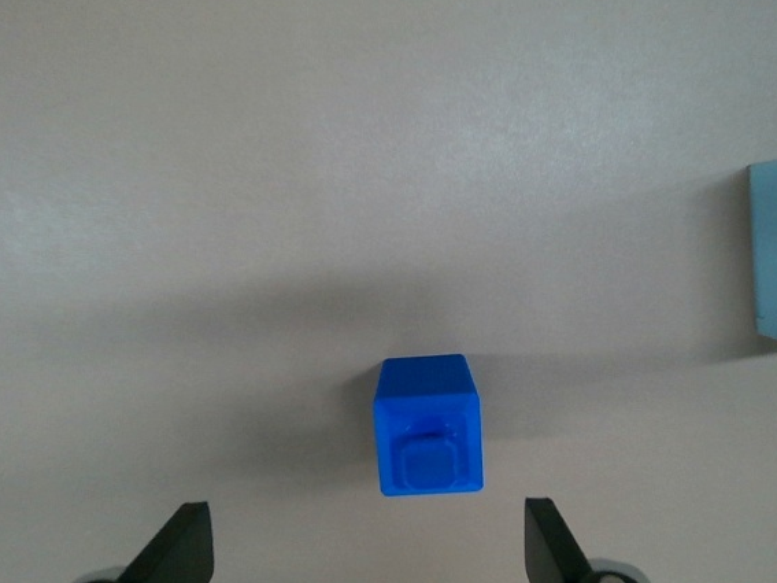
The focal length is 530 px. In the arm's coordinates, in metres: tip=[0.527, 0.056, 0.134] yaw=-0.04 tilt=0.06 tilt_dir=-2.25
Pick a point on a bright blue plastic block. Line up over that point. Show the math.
Bright blue plastic block: pixel (425, 406)
Going straight down, the gripper lands at: (389, 412)
Offset right in the image ≈ 0.015 m
Offset up in the image ≈ 0.003 m
Image right, in the arm's axes = (cos(yaw), sin(yaw)) = (cos(-0.04), sin(-0.04)) = (0.999, -0.040)
Image up, in the arm's axes = (-sin(yaw), cos(yaw)) = (0.040, 0.999)
Move = offset right · image right + offset up · image up = 0.015 · (0.999, -0.040) + 0.003 · (0.040, 0.999) = (0.015, 0.002) m
Target = tip + move = (0.527, 0.056) + (0.015, 0.002) = (0.542, 0.058) m
Distance to move = √(0.015² + 0.002²) = 0.015 m
Already lined up (within 0.02 m)? 0.015 < 0.02, so yes
